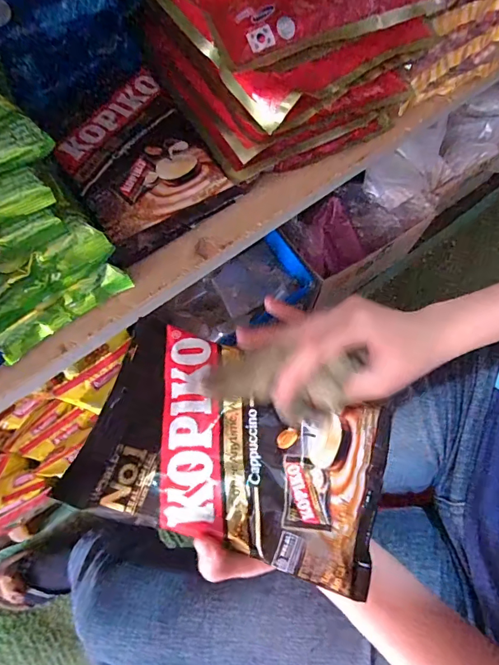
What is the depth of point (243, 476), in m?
0.282
